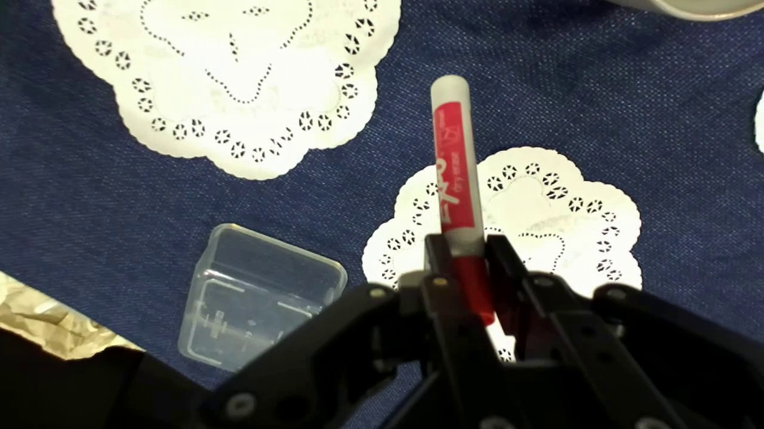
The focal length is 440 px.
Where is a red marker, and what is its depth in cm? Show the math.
Position in the image: (460, 210)
Endpoints: (439, 203), (479, 199)
Apparent size = √((479 − 439)² + (203 − 199)²) = 40 px
True size ≈ 1.6 cm
Distance from the camera = focal length × true size ÷ apparent size = 440 × 1.6 ÷ 40 = 17.6 cm
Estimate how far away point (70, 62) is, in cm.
33.4
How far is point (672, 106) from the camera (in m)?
0.322
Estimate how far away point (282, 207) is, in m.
0.385
